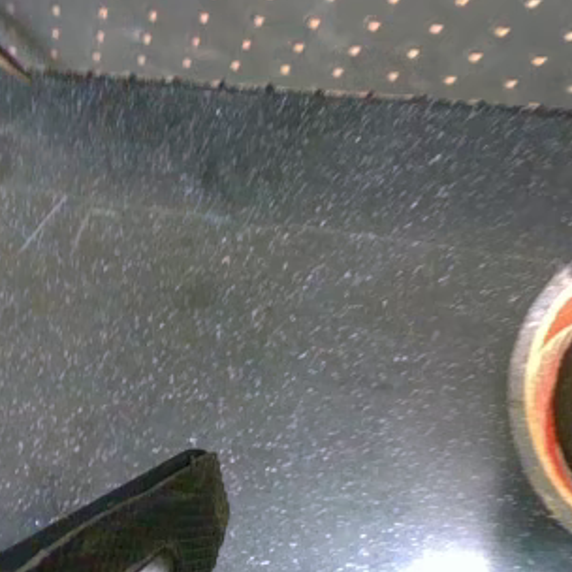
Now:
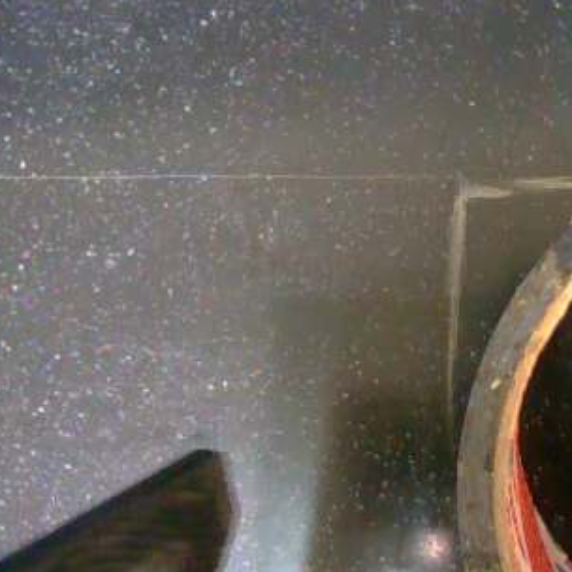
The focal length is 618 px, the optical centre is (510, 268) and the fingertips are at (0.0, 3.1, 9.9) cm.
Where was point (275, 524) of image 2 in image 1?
[417, 444]
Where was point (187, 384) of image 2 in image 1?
[383, 355]
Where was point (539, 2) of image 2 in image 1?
out of view
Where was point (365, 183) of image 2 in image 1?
[504, 259]
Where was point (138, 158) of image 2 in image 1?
[383, 228]
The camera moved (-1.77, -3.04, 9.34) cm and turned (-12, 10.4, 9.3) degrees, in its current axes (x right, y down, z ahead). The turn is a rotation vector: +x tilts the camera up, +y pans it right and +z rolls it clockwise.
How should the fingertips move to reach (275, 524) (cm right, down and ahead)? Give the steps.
In image 1: (417, 444)
Lens distortion: small
With the camera's turn undone = (417, 444) rotated by (12, -10.4, -9.3) degrees = (324, 336)
Parallax in y = 336 - 524 = -188 px
Pixels from centre = 336 - 268 = 68 px
Depth = (focal length * move down - pixels from centre * move ahead) / parallax = (618 * (-3.04) - 68 * 9.34) / (-188) = (-1878.72 - 635.12) / (-188) = -2513.84 / (-188) = 13.4 cm
Right of the camera = (x - centre x) * depth / focal length = (275 - 510) * 13.4 / 618 = -5.1 cm
Down from the camera = (y - centre y) * depth / focal length = (524 - 268) * 13.4 / 618 = 5.6 cm
Offset = (right, down, depth) - fingertips = (-5.1, 5.6, 13.4) - (0.0, 3.1, 9.9) = (-5.1, 2.5, 3.5) cm
Is that point where the fingertips would close? no
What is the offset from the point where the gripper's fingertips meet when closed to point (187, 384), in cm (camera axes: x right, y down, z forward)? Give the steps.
In image 1: (383, 355)
Lens distortion: small
With the camera's turn undone = (383, 355) rotated by (12, -10.4, -9.3) degrees = (269, 256)
Parallax in y = 256 - 384 = -128 px
Pixels from centre = 256 - 268 = -12 px
Depth = (focal length * move down - pixels from centre * move ahead) / parallax = (618 * (-3.04) - (-12) * 9.34) / (-128) = (-1878.72 - (-112.08)) / (-128) = -1766.64 / (-128) = 13.8 cm
Right of the camera = (x - centre x) * depth / focal length = (187 - 510) * 13.8 / 618 = -7.2 cm
Down from the camera = (y - centre y) * depth / focal length = (384 - 268) * 13.8 / 618 = 2.6 cm
Offset = (right, down, depth) - fingertips = (-7.2, 2.6, 13.8) - (0.0, 3.1, 9.9) = (-7.2, -0.5, 3.9) cm
Is that point where the fingertips would close? no
